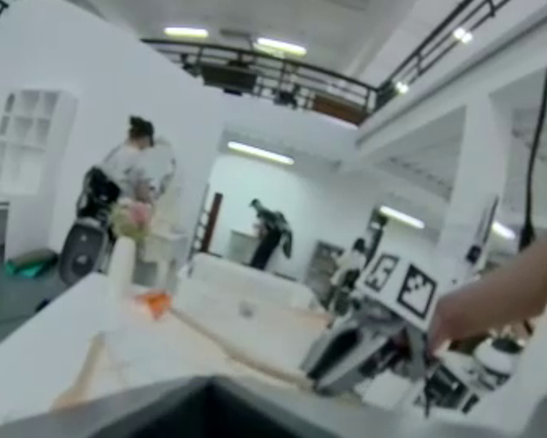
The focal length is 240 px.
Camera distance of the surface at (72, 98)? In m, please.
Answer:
The surface at (72, 98) sits about 1.96 m away.
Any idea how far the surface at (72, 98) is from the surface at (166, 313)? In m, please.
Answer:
Around 2.71 m.
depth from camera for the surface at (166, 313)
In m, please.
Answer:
Approximately 0.68 m.
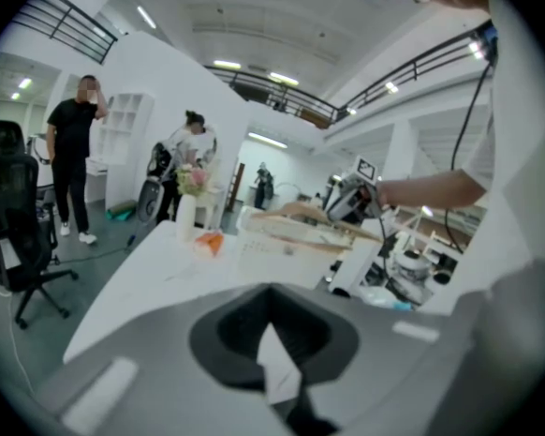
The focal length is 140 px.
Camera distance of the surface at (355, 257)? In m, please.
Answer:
The surface at (355, 257) sits about 1.55 m away.
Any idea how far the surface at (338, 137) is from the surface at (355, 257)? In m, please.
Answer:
Around 2.46 m.
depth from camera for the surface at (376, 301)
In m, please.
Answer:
Approximately 1.34 m.
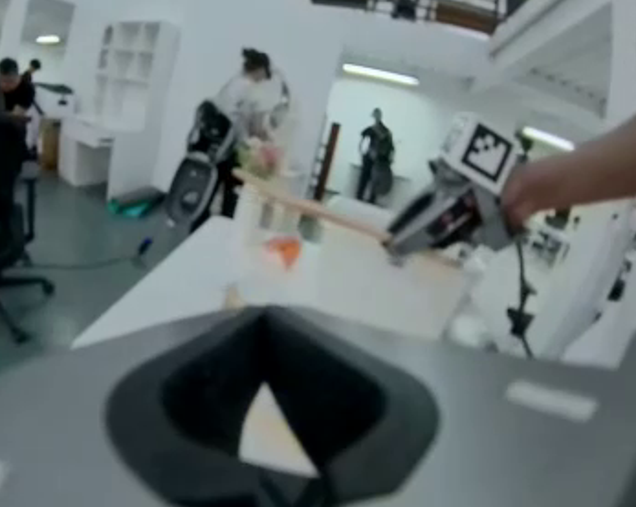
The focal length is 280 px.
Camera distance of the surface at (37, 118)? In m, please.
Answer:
The surface at (37, 118) sits about 1.88 m away.
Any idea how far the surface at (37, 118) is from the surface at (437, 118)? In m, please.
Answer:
Around 5.74 m.
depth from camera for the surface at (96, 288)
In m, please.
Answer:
Approximately 1.34 m.
